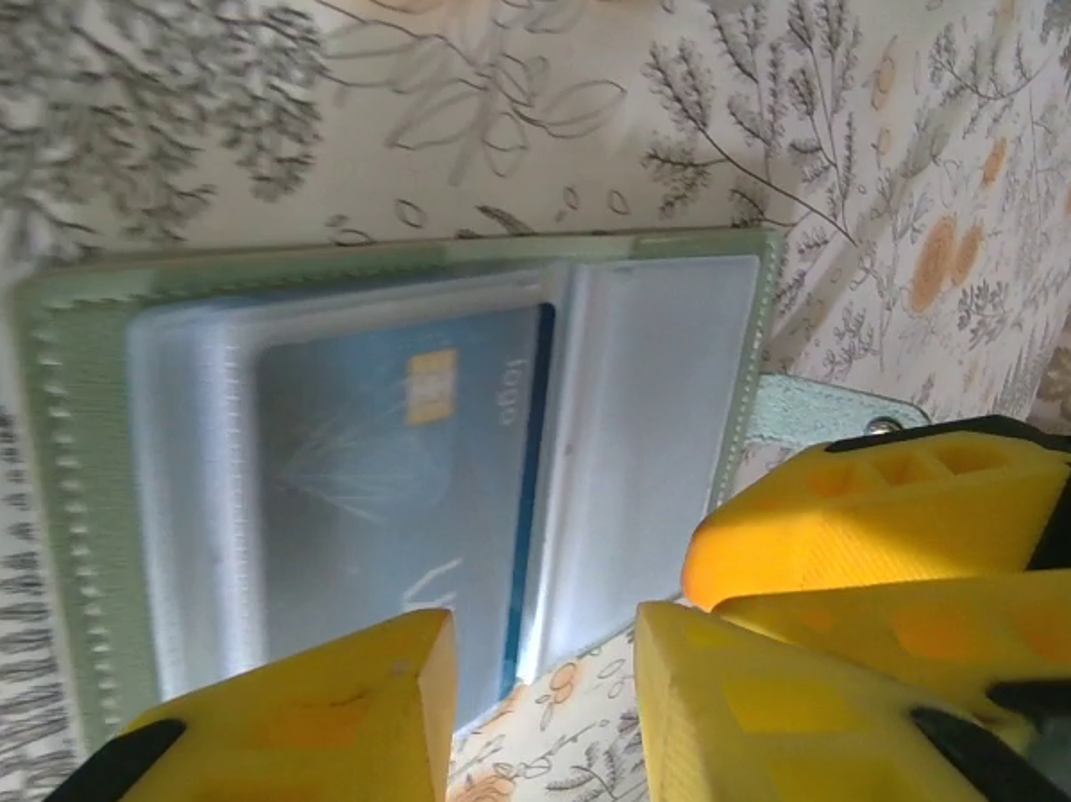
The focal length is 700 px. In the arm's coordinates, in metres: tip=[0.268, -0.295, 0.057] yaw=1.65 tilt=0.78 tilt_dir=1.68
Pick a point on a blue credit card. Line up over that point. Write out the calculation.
Blue credit card: at (387, 474)
Spot straight below the gripper: (420, 547)
Error right in the picture ≈ -0.005 m
Error up in the picture ≈ 0.016 m
Picture right, in the arm's axes = (cos(yaw), sin(yaw)) = (cos(1.65), sin(1.65)) = (-0.079, 0.997)
Picture up, in the arm's axes = (-sin(yaw), cos(yaw)) = (-0.997, -0.079)
Move = error right · picture right + error up · picture up = -0.005 · (-0.079, 0.997) + 0.016 · (-0.997, -0.079) = (-0.016, -0.006) m
New position = tip + move = (0.268, -0.295) + (-0.016, -0.006) = (0.252, -0.301) m
Distance to move = √((-0.016)² + (-0.006)²) = 0.017 m
Lined up before moving (within 0.02 m)? 0.017 < 0.02, so yes
